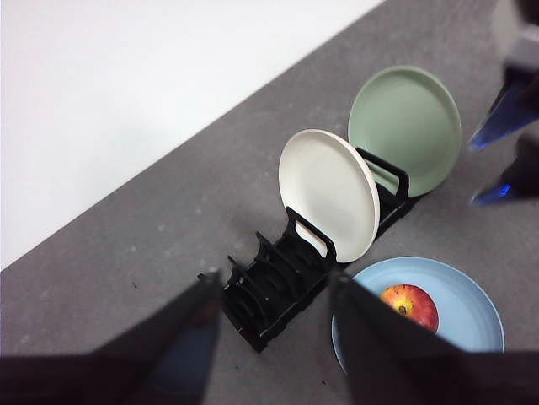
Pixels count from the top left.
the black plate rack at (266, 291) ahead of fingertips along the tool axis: 0.37m
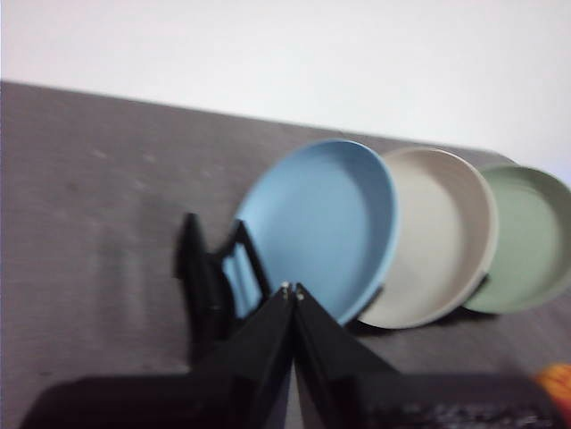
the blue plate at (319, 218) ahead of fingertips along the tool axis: 0.26m
